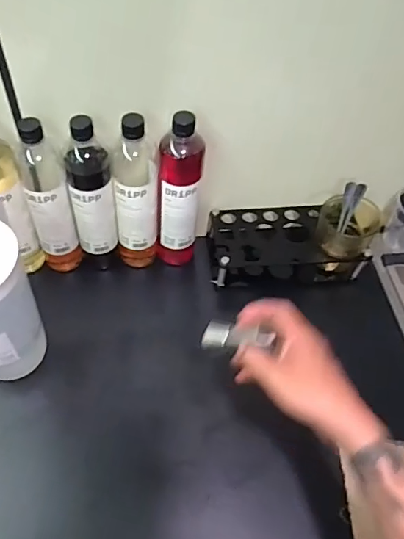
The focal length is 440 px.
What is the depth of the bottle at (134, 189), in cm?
68.6
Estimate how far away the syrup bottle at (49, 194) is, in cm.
69.4
